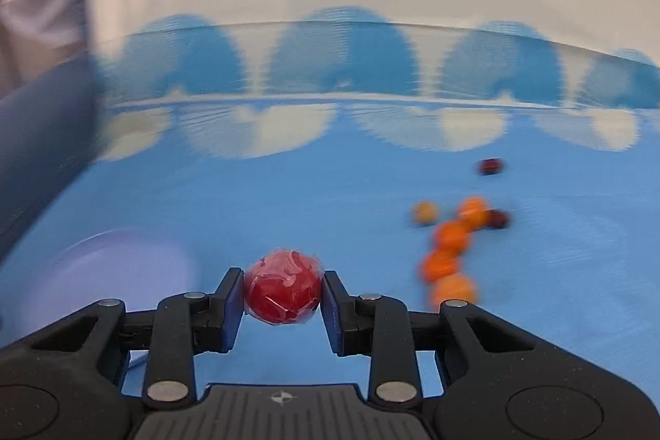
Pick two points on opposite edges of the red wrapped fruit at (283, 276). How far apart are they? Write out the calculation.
True span ≈ 2.6 cm
Opposite edges: (283, 249), (283, 324)
Span in the image = 324 - 249 = 75 px
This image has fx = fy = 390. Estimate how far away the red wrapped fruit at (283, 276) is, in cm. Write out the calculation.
Depth = focal length × true span / span in the image = 390 × 2.6 / 75 = 13.5 cm
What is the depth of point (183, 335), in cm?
7.7
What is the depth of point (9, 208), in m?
0.454
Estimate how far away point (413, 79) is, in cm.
63.3
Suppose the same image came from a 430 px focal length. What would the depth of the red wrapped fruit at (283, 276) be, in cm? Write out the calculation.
Depth = focal length × true span / span in the image = 430 × 2.6 / 75 = 14.9 cm
